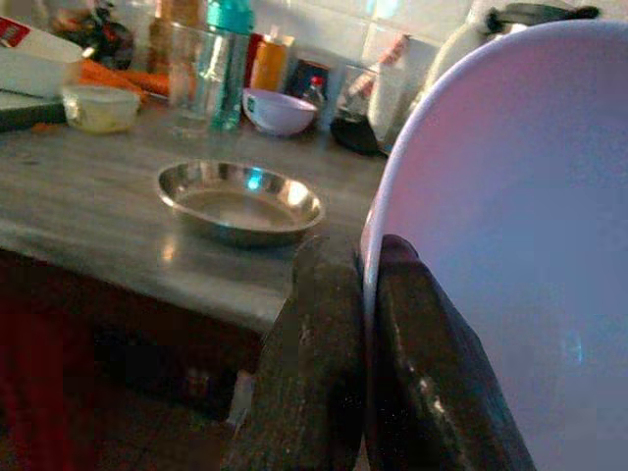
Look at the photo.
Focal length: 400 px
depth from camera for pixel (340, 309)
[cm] Close to 6.4 centimeters.
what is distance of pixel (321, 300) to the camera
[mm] It's about 65 millimeters away.
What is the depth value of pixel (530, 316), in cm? Estimated at 13.0 centimeters.
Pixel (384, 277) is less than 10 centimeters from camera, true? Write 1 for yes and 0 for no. 1
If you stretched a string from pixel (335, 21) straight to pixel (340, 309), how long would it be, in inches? Around 35.7 inches.
